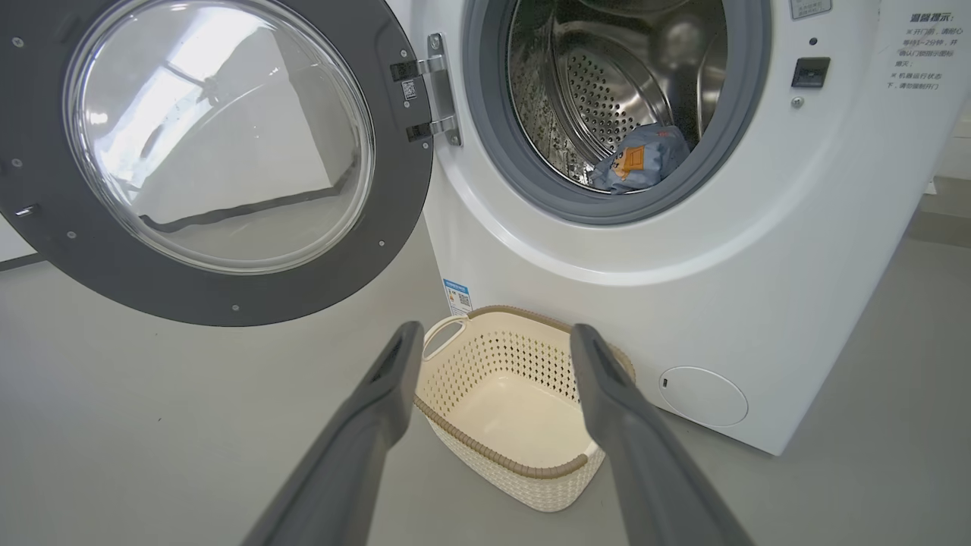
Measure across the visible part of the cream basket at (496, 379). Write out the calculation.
True size ≈ 27.4 cm
Edge pixels: (478, 309), (531, 507)
Size in pixels = √((531 − 478)² + (507 − 309)²) = 205 px
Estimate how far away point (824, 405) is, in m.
0.494
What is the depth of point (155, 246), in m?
0.375
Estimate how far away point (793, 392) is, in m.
0.380
